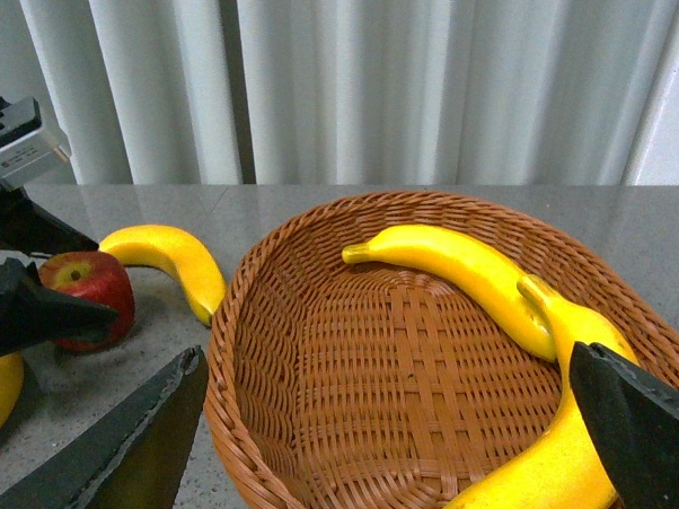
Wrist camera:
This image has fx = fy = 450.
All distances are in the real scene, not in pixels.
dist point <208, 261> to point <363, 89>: 320 mm
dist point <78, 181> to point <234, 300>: 488 mm
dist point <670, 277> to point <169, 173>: 625 mm
